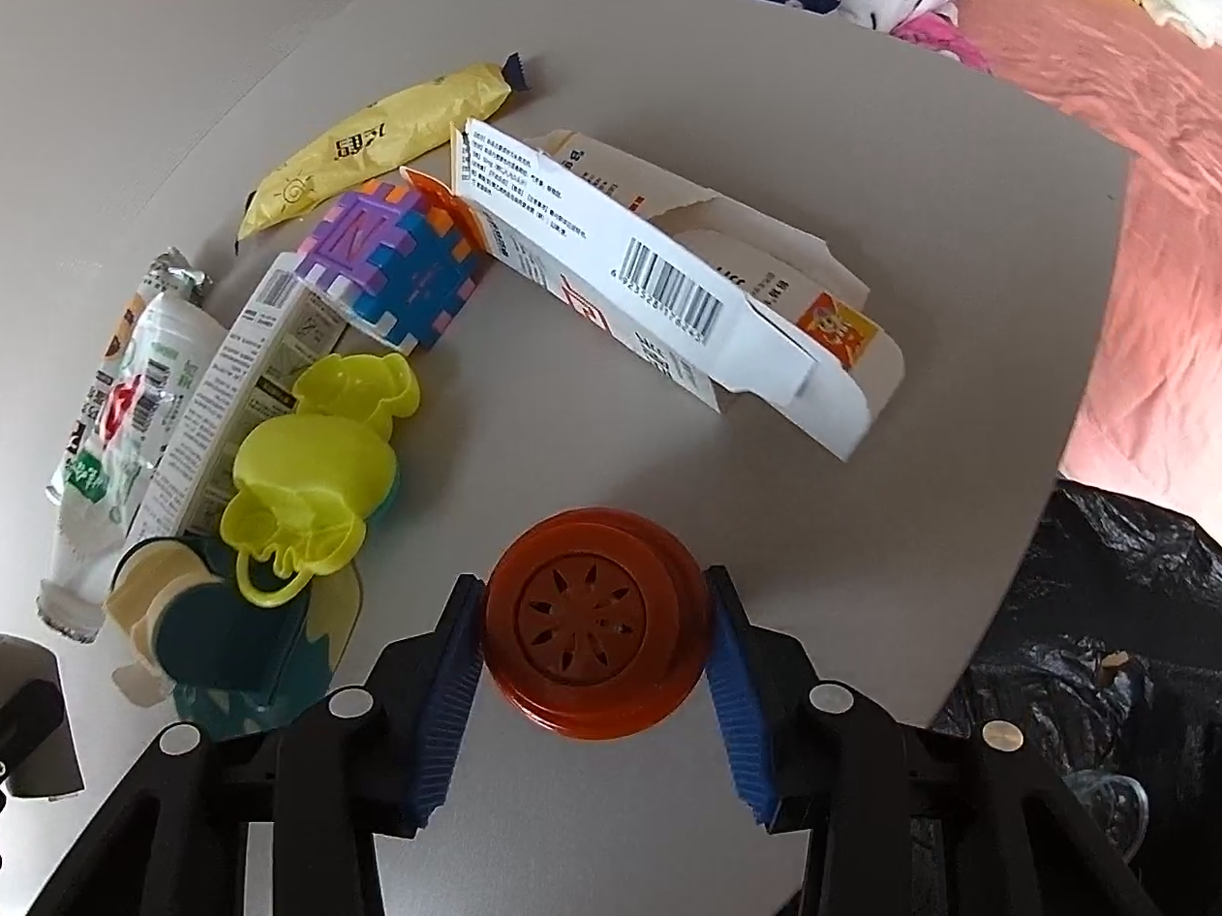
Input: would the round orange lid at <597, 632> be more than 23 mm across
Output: Yes
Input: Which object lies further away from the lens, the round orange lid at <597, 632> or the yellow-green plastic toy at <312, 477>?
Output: The yellow-green plastic toy
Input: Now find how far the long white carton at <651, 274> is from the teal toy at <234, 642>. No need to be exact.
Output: Roughly 149 mm
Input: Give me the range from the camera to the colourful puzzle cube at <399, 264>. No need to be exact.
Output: Roughly 155 mm
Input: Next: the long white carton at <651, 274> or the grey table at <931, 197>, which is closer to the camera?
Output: The long white carton
